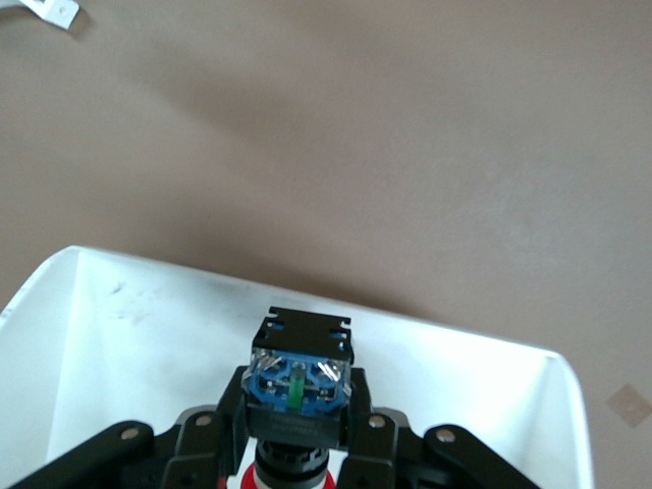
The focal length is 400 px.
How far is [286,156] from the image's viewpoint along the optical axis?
1.121 feet

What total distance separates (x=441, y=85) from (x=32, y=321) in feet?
1.053

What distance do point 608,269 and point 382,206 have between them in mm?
187

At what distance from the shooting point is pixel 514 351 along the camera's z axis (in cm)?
18.5

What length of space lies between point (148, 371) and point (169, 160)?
20.2 centimetres

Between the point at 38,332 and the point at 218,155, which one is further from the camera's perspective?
the point at 218,155

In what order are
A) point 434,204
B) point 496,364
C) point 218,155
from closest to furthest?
1. point 496,364
2. point 434,204
3. point 218,155

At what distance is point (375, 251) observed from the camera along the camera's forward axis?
1.101 ft

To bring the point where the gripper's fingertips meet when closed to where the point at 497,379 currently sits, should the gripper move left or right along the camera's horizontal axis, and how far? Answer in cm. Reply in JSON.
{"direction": "right", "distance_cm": 9.4}

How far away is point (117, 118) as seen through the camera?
36.0 centimetres

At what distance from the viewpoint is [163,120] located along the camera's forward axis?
13.95 inches

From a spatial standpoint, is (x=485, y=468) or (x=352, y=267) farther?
(x=352, y=267)

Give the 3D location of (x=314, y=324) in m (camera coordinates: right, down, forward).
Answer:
(-0.005, 0.028, 0.143)

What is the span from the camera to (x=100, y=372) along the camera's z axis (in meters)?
0.222

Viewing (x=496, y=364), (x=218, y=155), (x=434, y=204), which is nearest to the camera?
(x=496, y=364)

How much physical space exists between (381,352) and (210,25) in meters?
0.316

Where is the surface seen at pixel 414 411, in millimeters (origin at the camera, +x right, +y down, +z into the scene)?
(46, 89, 211)

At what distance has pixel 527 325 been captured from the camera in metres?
0.323

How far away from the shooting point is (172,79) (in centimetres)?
35.1

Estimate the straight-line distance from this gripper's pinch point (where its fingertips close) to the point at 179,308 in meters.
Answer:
0.089

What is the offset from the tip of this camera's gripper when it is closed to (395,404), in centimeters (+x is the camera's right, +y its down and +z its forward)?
(4.7, 2.6, 4.8)

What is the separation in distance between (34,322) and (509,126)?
345mm

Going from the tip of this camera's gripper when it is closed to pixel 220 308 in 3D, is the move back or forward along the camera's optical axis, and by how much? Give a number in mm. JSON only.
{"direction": "forward", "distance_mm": 47}

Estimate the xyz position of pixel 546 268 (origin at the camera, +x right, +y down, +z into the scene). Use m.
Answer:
(0.177, 0.018, 0.319)

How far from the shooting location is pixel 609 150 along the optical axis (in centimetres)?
30.8

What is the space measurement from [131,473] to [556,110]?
1.169 ft

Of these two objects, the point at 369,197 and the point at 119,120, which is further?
the point at 119,120
